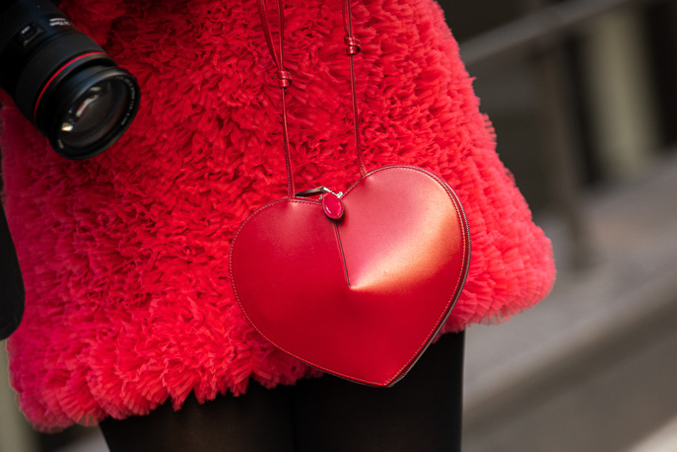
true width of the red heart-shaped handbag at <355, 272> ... 0.7 ft
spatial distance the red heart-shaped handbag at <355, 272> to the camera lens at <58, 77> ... 1.0 ft
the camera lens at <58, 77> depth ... 5.2 ft
